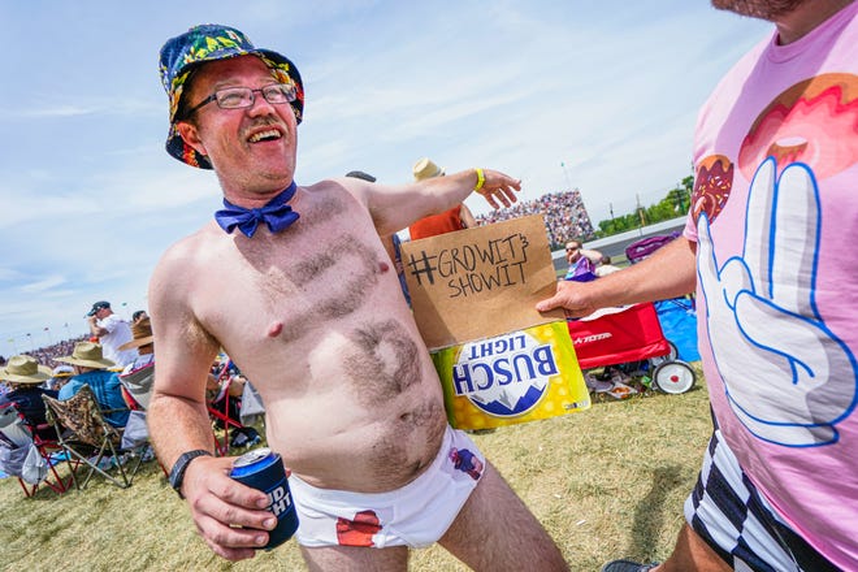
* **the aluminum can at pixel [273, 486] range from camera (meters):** 0.641
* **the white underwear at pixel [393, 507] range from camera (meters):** 0.838
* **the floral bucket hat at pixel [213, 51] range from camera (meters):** 0.830
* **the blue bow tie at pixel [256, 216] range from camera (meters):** 0.854
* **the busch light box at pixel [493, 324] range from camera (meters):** 0.922
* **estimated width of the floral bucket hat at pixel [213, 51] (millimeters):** 233
